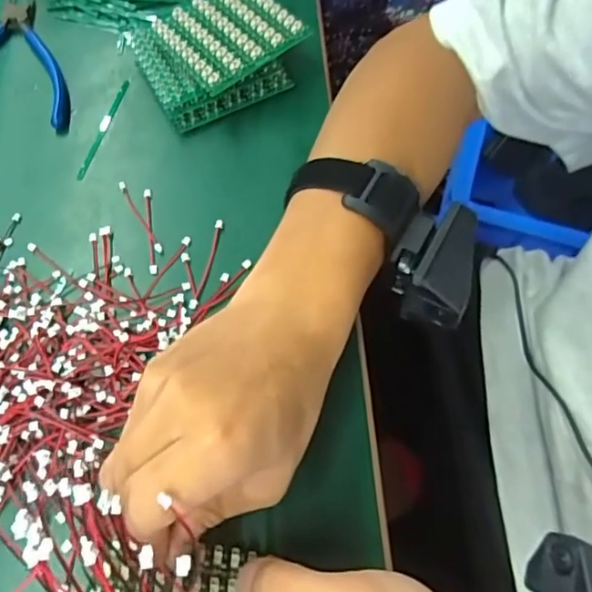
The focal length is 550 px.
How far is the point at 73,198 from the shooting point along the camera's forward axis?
0.340 metres

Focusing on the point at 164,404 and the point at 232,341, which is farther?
the point at 232,341

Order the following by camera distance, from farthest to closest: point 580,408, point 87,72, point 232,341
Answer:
point 580,408 > point 87,72 > point 232,341

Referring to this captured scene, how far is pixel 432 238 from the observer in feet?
1.006

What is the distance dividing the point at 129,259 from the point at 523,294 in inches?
13.12

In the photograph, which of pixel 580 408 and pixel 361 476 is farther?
pixel 580 408

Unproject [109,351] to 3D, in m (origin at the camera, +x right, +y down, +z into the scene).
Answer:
(-0.103, 0.029, 0.300)

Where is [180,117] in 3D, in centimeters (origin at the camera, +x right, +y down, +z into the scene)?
(-7.9, -12.2, 35.4)

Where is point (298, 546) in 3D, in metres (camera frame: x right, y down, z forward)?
(-0.003, 0.113, 0.288)

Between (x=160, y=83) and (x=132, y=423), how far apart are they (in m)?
0.232

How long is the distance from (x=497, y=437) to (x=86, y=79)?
411 millimetres

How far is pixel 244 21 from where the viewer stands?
0.356m

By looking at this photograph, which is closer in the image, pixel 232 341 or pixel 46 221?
pixel 232 341

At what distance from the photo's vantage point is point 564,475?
1.417 ft

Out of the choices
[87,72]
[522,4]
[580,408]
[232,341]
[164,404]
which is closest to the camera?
[164,404]

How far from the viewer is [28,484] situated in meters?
0.286

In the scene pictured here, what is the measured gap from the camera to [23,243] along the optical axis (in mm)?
326

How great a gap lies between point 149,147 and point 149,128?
0.056 feet

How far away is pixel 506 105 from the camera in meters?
0.333

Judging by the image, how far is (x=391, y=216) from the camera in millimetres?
284

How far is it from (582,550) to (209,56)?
32.2 cm

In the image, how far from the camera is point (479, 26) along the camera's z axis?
0.310 m

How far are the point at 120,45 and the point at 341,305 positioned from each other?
0.882ft
